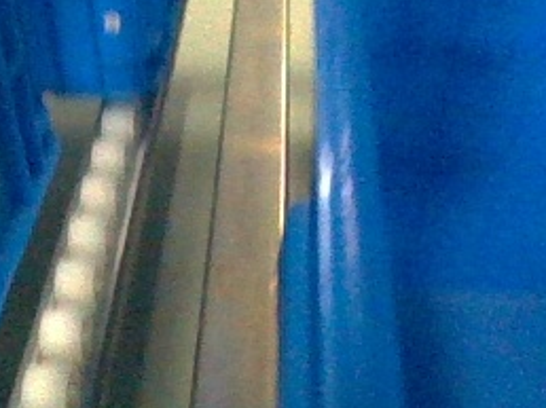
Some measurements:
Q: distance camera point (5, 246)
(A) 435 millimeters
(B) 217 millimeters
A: A
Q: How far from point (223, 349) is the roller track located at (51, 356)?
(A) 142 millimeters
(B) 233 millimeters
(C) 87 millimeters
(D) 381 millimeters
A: C
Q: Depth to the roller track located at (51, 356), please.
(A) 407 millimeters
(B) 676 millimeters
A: A
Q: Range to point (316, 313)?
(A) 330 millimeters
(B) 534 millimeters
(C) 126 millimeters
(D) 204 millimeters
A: D
